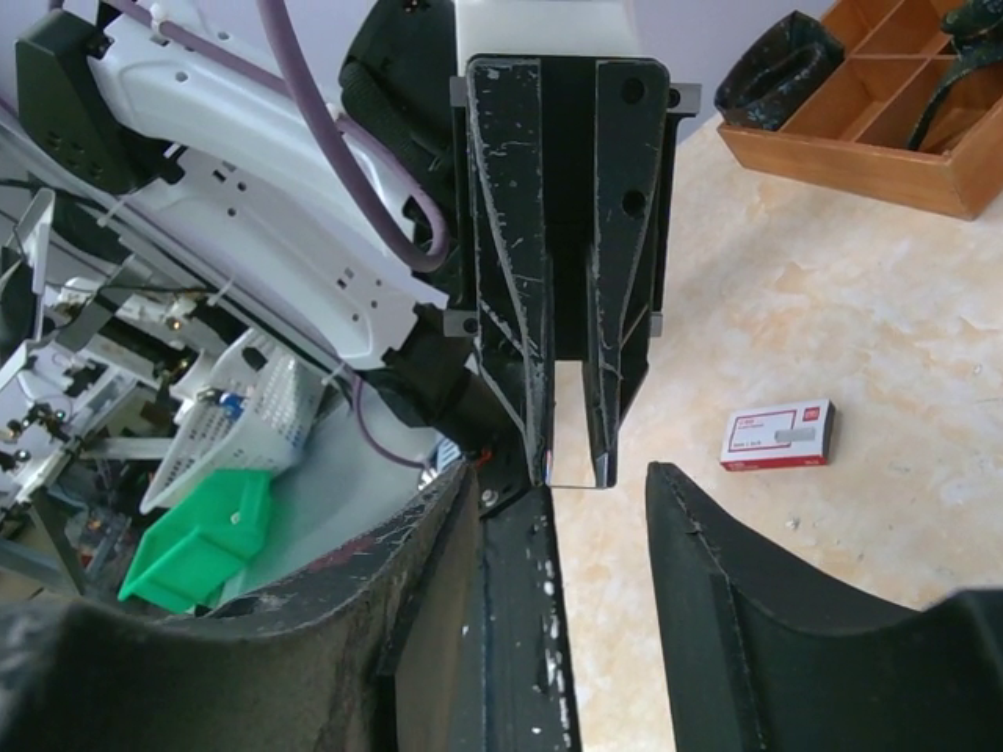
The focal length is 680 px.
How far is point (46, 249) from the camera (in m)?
0.717
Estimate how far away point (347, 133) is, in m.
0.337
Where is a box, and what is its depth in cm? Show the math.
Pixel: (779, 437)
Opposite edges: (724, 440), (830, 431)
Span in pixels = √((830 − 724)² + (440 − 431)²) = 106 px
Physical span ≈ 6.8 cm
Distance = focal length × physical span ÷ span in pixels = 680 × 6.8 ÷ 106 = 43.6 cm
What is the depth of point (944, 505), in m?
0.332
